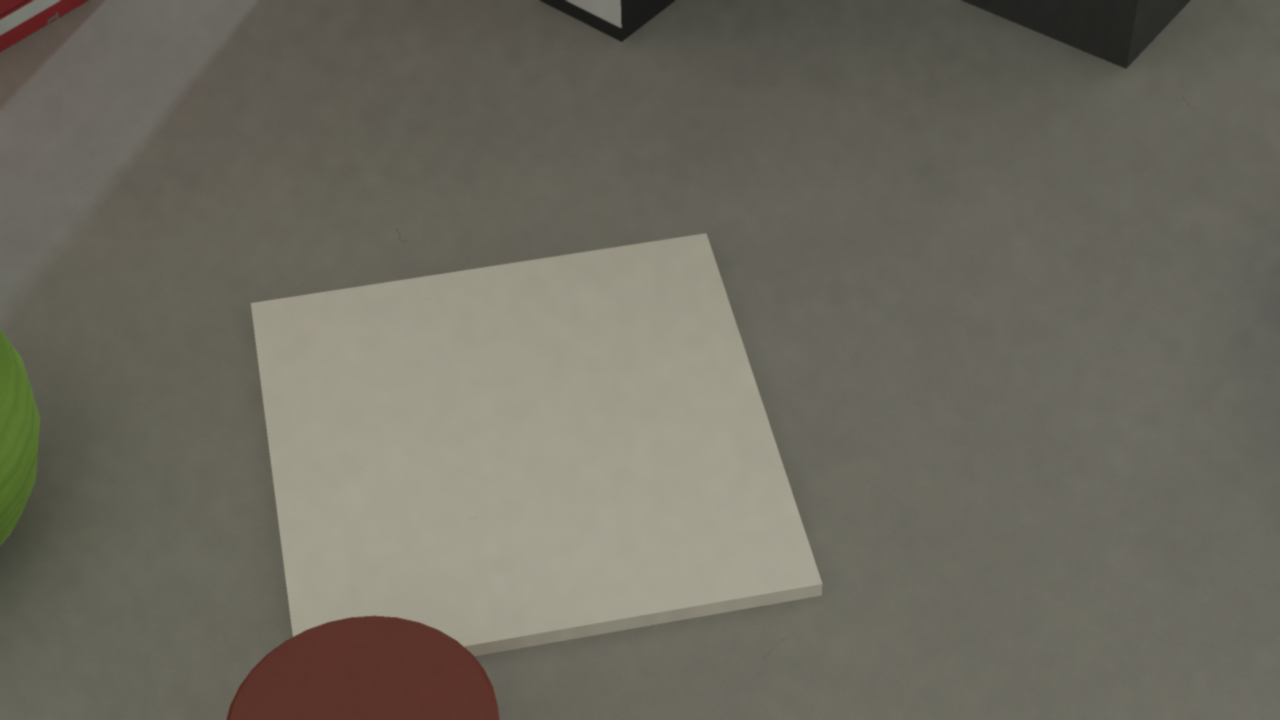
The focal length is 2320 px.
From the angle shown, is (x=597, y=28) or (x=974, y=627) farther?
(x=597, y=28)

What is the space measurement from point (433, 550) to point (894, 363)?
4.47 inches

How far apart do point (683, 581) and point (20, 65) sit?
0.24 metres

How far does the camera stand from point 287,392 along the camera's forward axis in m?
0.51

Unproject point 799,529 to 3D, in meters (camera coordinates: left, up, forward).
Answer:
(-0.033, -0.035, 0.479)

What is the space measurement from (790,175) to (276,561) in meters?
0.16

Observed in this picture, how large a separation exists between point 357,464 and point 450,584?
0.04m

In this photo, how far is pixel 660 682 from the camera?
458 mm

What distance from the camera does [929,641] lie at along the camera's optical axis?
464 mm

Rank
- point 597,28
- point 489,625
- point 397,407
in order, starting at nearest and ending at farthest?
point 489,625
point 397,407
point 597,28

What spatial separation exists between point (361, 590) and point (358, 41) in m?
0.18

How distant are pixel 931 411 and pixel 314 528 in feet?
0.45

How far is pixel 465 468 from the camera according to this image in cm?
49.3

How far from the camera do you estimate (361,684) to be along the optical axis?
0.41m

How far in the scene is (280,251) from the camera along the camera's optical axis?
0.55 meters

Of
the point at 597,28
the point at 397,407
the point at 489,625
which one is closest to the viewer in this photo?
the point at 489,625

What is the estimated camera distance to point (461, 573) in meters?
0.47

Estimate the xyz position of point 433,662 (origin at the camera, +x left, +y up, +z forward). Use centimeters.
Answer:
(3.7, -5.4, 41.1)

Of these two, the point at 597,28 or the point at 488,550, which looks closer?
the point at 488,550

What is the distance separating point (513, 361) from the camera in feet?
1.69

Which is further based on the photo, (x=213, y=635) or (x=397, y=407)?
(x=397, y=407)

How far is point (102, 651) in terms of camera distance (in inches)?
18.33

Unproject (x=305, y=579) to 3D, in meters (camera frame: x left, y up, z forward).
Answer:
(0.068, -0.045, 0.472)
